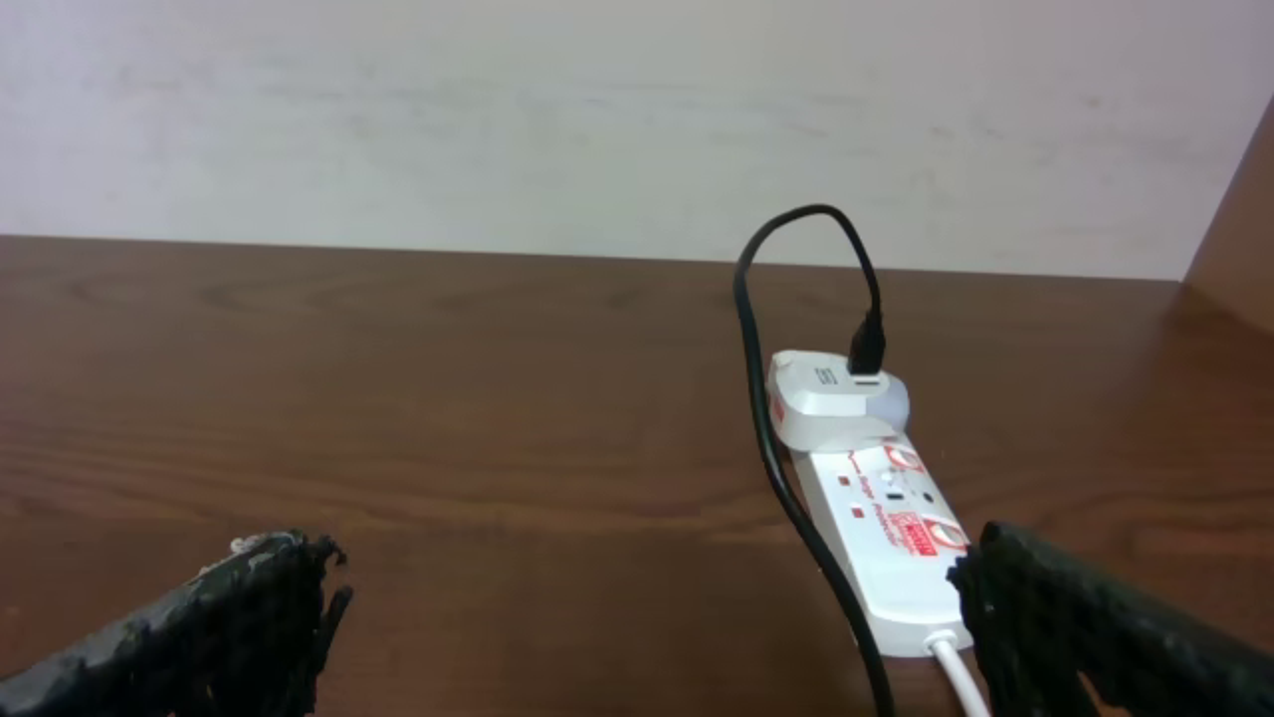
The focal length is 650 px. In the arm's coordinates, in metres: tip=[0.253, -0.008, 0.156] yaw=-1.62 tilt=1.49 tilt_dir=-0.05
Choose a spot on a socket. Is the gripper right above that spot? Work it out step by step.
Socket: at (886, 522)
Spot straight below the gripper: below the image
Offset right in the image ~ 0.120 m
Offset up in the image ~ 0.159 m
Image right, in the arm's axes = (cos(yaw), sin(yaw)) = (cos(-1.62), sin(-1.62)) = (-0.049, -0.999)
Image up, in the arm's axes = (-sin(yaw), cos(yaw)) = (0.999, -0.049)
Move = offset right * image right + offset up * image up = 0.120 * (-0.049, -0.999) + 0.159 * (0.999, -0.049) = (0.153, -0.128) m
Target = tip + move = (0.253, -0.008) + (0.153, -0.128) = (0.406, -0.136) m
Distance to move = sqrt(0.153**2 + (-0.128)**2) = 0.199 m
Lined up (within 0.02 m)? 0.199 >= 0.02, so no
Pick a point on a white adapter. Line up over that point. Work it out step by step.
White adapter: at (833, 395)
Spot straight below the gripper: below the image
Offset right in the image ~ 0.103 m
Offset up in the image ~ 0.217 m
Image right, in the arm's axes = (cos(yaw), sin(yaw)) = (cos(-1.62), sin(-1.62)) = (-0.049, -0.999)
Image up, in the arm's axes = (-sin(yaw), cos(yaw)) = (0.999, -0.049)
Move = offset right * image right + offset up * image up = 0.103 * (-0.049, -0.999) + 0.217 * (0.999, -0.049) = (0.212, -0.114) m
Target = tip + move = (0.253, -0.008) + (0.212, -0.114) = (0.465, -0.122) m
Distance to move = sqrt(0.212**2 + (-0.114)**2) = 0.241 m
Already lined up (within 0.02 m)? 0.241 >= 0.02, so no
